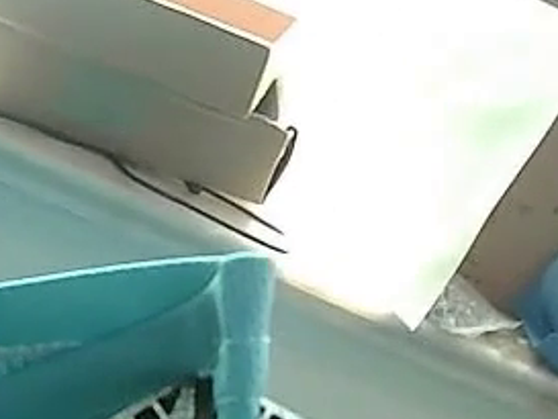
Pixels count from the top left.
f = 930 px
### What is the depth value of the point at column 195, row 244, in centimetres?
53

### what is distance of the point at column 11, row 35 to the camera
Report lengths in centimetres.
56

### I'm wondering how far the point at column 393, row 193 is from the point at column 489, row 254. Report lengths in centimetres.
8

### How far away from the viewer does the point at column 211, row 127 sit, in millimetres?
570

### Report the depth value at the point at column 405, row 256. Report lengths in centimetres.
59

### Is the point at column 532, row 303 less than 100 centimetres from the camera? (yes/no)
yes

